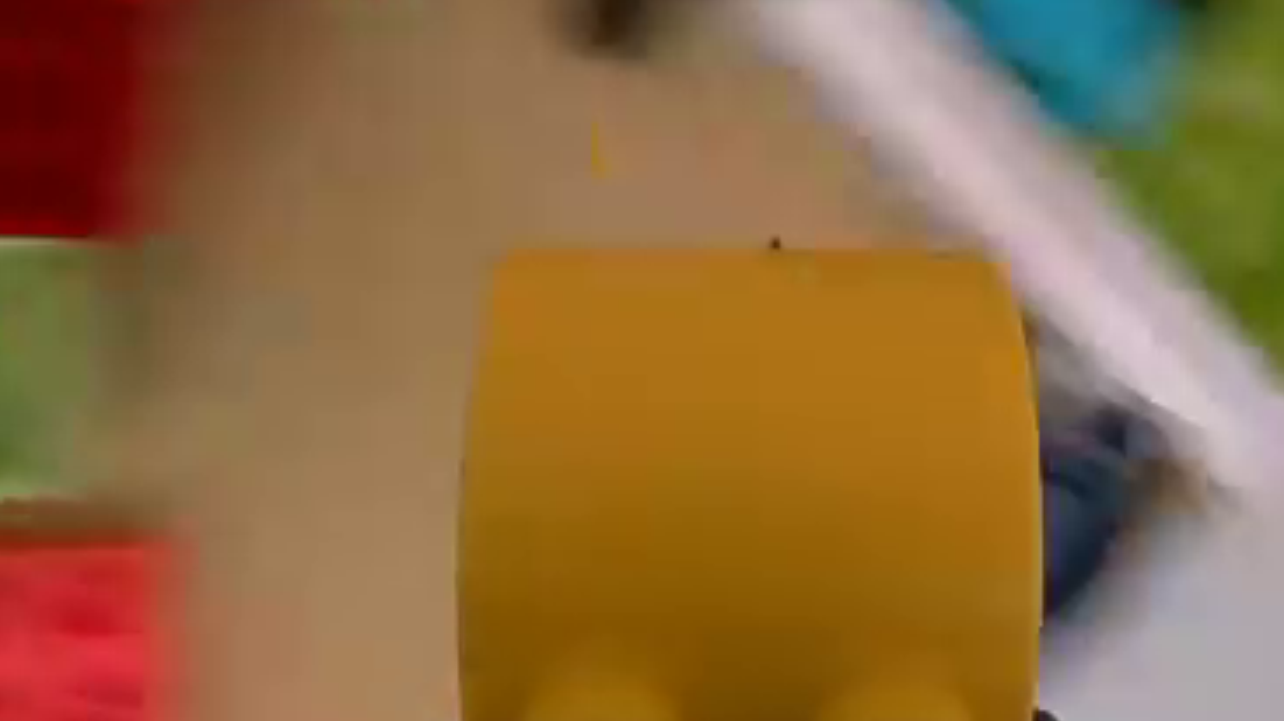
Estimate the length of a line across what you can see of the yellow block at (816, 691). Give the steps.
True span: about 3.2 cm
Edges: (463, 691), (1033, 691)
Span in pixels = 1033 - 463 = 570 px
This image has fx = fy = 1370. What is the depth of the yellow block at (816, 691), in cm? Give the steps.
Depth = focal length * true span / span in pixels = 1370 * 3.2 / 570 = 7.7 cm
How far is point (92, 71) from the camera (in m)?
0.165
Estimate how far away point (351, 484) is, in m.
0.200
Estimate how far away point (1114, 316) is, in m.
0.185
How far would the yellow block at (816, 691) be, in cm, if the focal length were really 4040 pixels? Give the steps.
Depth = focal length * true span / span in pixels = 4040 * 3.2 / 570 = 22.7 cm
